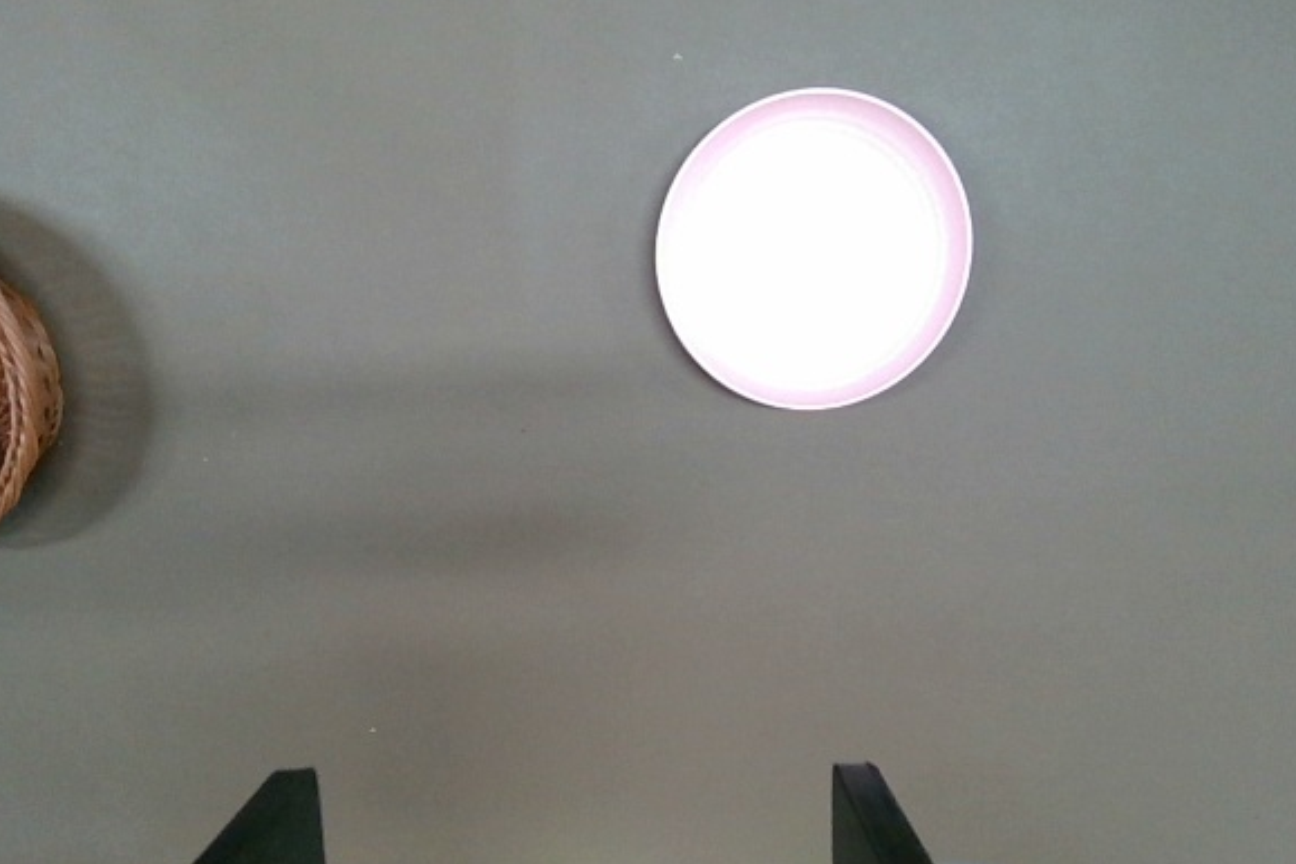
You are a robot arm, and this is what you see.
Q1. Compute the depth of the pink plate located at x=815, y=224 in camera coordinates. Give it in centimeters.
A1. 55

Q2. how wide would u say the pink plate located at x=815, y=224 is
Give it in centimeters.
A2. 20

